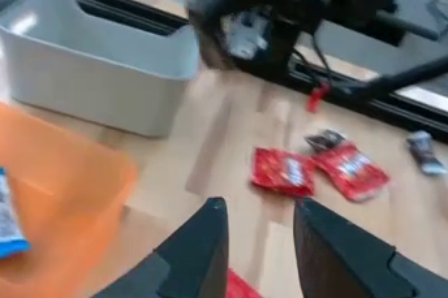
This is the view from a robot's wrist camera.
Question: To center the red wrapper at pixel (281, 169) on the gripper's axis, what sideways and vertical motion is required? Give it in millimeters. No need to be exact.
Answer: Right by 51 mm, down by 128 mm.

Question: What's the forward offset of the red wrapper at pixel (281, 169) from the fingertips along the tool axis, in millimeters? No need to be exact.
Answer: 321 mm.

